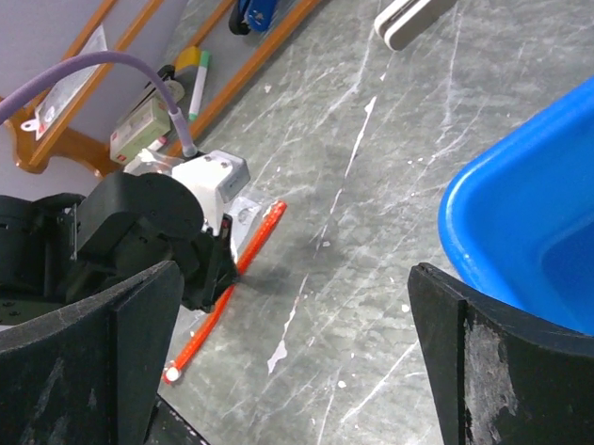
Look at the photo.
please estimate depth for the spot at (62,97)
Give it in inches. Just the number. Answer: 23
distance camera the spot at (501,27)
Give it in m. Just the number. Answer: 0.39
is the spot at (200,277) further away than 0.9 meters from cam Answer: no
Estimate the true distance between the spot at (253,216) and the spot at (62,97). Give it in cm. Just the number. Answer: 33
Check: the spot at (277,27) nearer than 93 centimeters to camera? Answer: yes
